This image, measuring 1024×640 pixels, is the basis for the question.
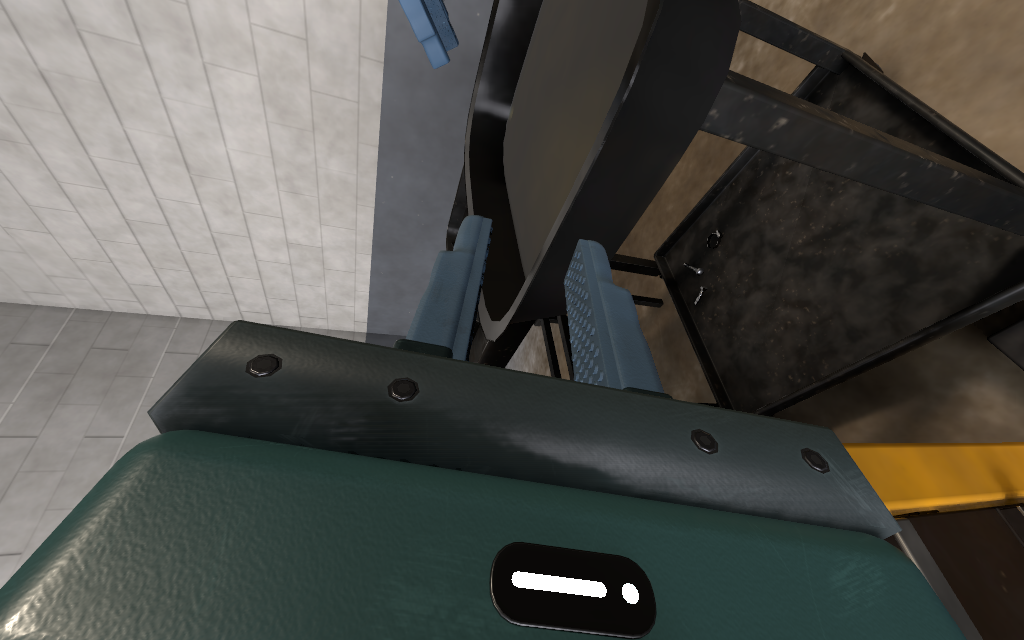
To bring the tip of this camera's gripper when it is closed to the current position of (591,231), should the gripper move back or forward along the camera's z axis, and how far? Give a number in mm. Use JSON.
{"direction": "forward", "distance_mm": 92}

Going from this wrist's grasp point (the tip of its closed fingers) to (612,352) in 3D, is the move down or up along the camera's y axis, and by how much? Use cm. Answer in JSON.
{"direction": "down", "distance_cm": 3.5}

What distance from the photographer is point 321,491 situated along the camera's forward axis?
4.6cm

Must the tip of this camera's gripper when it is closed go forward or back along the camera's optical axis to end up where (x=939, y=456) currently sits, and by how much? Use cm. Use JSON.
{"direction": "forward", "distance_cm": 12.3}

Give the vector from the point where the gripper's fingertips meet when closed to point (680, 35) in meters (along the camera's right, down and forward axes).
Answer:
(0.067, -0.098, 0.020)

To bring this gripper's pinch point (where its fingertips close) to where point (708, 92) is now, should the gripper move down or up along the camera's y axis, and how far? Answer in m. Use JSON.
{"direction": "up", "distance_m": 0.087}

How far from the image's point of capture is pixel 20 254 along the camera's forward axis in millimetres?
2275

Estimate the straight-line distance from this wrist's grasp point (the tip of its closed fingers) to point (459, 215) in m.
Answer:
0.979

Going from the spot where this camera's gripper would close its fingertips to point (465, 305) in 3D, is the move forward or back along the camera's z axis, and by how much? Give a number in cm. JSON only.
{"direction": "back", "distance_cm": 5.0}

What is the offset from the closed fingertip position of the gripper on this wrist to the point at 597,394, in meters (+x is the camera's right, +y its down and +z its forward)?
(0.008, 0.040, -0.082)

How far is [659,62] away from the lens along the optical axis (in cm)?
17.3

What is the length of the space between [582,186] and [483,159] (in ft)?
1.205

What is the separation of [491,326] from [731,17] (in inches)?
9.54

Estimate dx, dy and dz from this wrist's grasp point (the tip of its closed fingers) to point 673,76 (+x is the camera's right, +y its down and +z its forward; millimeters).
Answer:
(68, -86, 30)

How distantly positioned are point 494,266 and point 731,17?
26.6 centimetres

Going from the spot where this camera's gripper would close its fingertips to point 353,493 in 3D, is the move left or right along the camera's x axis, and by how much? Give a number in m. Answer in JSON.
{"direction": "left", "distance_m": 0.026}

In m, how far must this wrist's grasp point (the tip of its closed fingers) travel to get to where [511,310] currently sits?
0.136

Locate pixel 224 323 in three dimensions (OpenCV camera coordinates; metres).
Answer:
(-2.197, 0.027, 2.958)

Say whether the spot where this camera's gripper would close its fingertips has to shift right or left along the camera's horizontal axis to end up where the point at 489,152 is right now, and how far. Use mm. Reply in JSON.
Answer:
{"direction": "left", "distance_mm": 38}

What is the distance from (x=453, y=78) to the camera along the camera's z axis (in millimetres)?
1748
